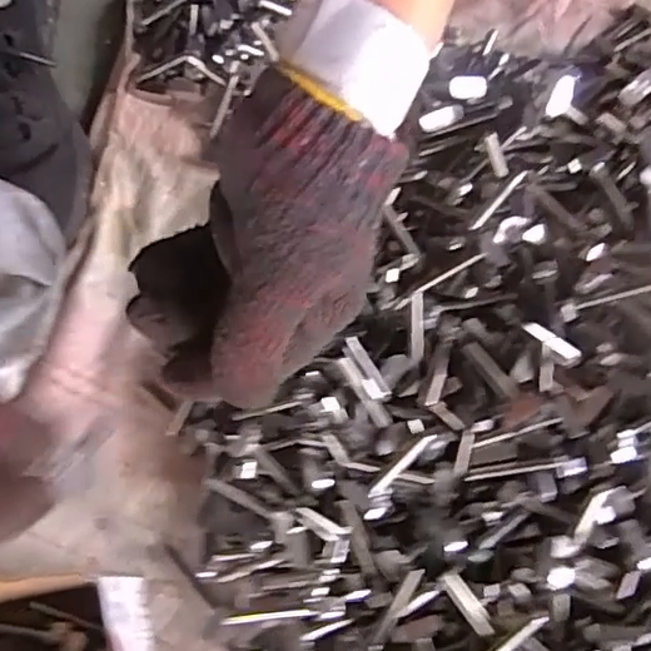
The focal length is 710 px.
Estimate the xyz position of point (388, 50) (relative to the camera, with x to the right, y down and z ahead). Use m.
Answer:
(0.022, -0.095, 0.250)

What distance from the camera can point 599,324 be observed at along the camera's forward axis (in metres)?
0.418

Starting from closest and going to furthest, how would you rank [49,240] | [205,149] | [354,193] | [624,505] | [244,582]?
[354,193] → [49,240] → [624,505] → [244,582] → [205,149]

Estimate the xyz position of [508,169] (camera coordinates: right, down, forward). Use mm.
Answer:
(117, -98, 454)

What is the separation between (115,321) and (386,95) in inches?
11.58

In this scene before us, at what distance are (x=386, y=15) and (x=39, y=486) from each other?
19.8 cm

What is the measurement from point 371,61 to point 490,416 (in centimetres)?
20.9

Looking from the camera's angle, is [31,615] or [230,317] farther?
[31,615]

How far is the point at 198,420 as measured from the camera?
1.484ft

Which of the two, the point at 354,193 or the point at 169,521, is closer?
the point at 354,193

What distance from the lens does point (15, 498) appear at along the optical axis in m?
0.231

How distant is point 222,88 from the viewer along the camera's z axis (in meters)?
0.539

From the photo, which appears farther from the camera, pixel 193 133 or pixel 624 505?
pixel 193 133

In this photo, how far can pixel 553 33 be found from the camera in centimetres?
56.2

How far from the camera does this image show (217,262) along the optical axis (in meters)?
0.309

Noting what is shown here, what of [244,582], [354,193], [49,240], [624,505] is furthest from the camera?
[244,582]

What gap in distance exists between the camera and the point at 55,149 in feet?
1.581

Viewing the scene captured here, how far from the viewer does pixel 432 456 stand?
40.3 cm

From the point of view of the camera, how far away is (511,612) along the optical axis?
1.236ft

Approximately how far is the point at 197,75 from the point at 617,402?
0.372 metres

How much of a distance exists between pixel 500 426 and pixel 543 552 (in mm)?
68

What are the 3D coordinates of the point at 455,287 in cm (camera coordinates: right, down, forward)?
(8.2, -2.4, 45.1)

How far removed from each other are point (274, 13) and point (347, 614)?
16.05 inches
